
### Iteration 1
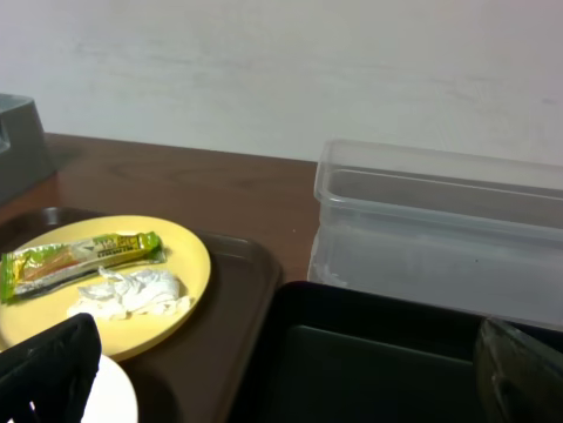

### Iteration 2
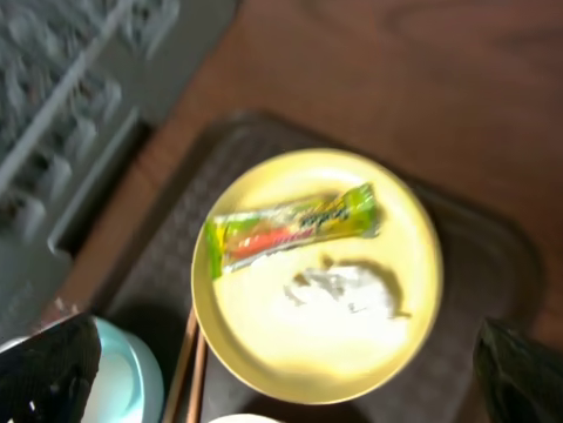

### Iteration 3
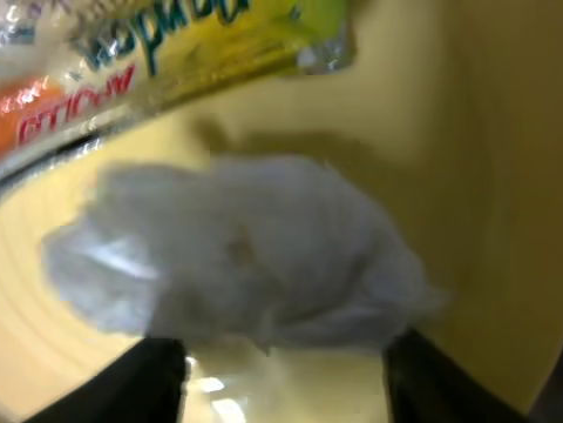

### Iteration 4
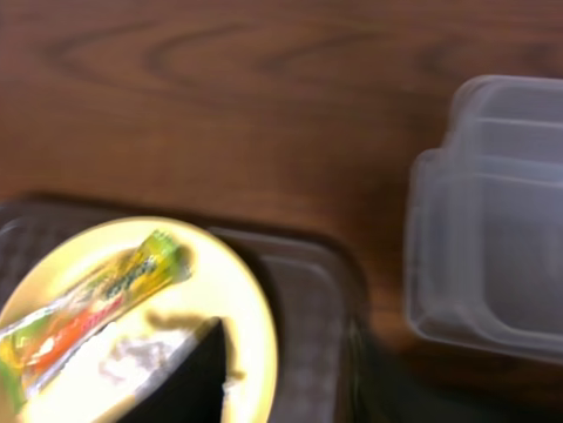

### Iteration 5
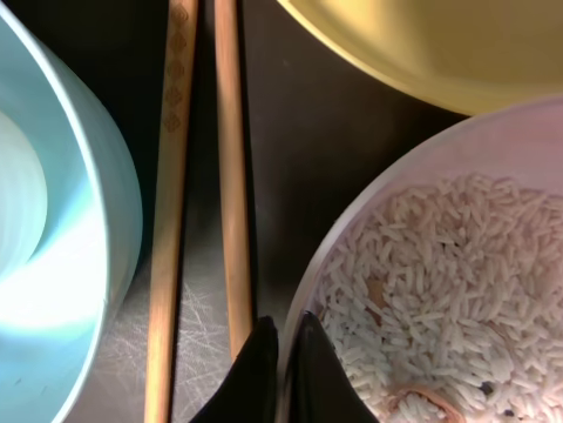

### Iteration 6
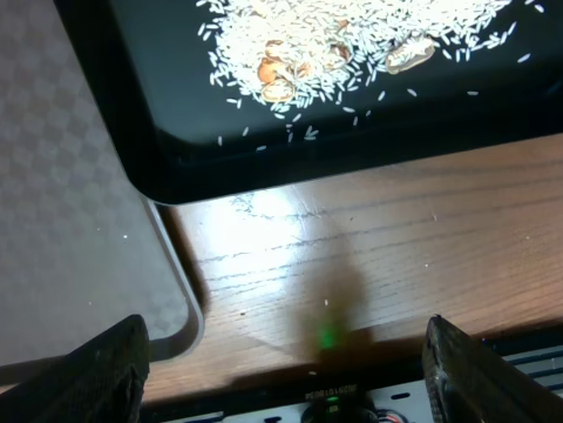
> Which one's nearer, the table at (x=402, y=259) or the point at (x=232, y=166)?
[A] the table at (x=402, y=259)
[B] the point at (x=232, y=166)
B
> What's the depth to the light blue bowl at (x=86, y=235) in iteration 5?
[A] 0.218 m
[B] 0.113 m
B
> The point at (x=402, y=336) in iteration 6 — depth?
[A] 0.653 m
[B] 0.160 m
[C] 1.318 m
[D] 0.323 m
D
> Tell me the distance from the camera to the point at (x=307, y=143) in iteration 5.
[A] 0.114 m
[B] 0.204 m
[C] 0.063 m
A
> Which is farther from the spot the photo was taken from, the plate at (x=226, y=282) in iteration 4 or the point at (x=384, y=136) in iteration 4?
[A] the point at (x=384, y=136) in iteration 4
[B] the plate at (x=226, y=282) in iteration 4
A
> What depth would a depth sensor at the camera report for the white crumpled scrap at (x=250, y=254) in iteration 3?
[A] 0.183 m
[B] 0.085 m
B
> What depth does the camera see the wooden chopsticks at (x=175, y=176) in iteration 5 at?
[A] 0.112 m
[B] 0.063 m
A
